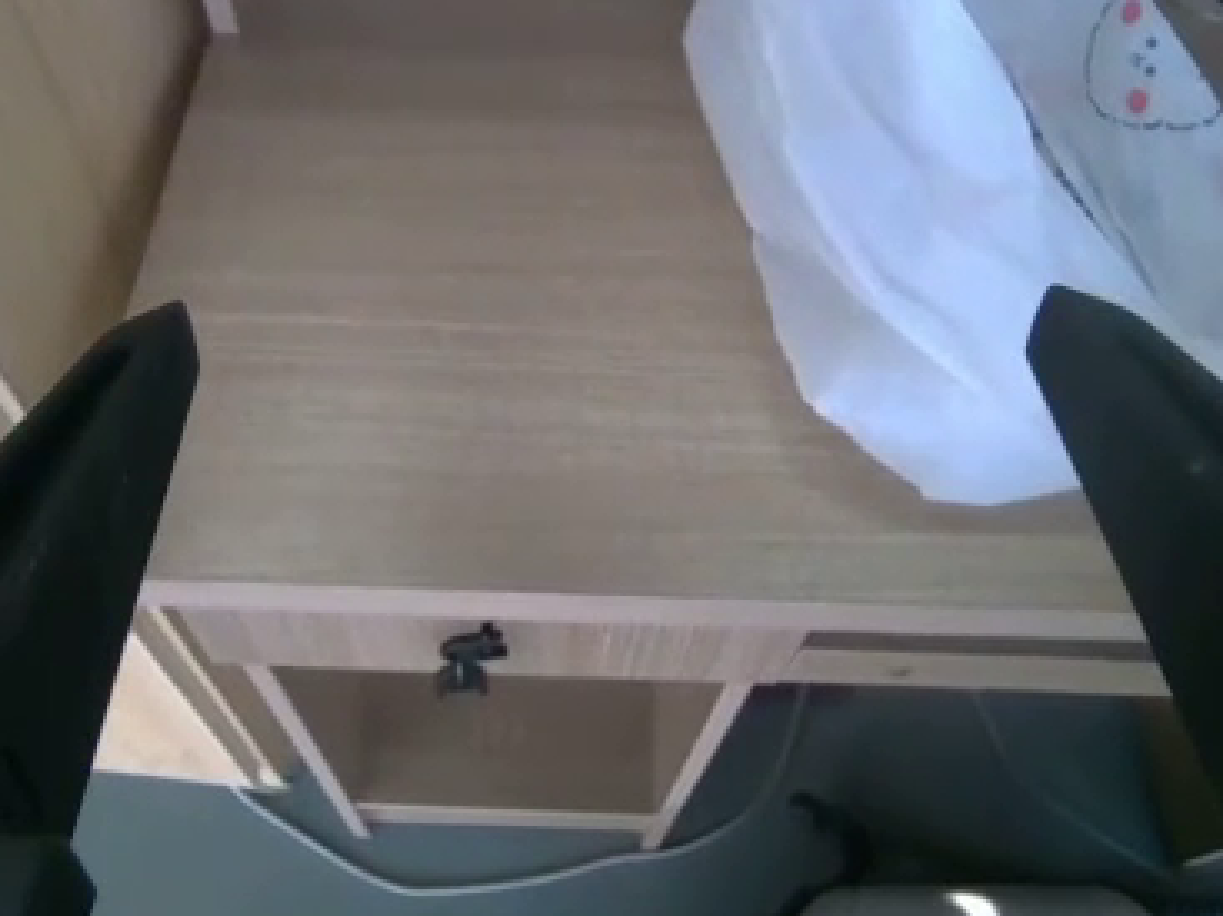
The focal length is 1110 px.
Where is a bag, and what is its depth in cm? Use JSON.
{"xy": [974, 158], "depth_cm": 43.3}
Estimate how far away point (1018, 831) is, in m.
1.051
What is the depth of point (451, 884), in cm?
102.9
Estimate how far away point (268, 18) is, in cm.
62.2
